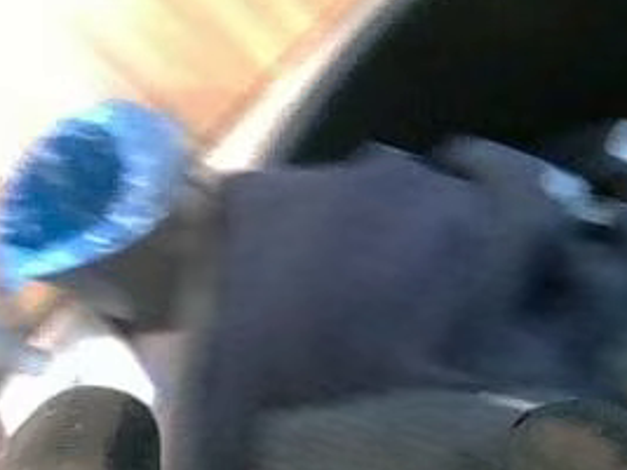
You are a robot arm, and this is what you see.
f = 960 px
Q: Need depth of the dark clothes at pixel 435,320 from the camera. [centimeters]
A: 20.1
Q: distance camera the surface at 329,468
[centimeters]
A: 16.0
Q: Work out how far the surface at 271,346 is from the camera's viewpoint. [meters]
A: 0.206
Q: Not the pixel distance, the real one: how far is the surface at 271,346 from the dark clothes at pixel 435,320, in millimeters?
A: 35
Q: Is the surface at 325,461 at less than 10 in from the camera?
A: Yes
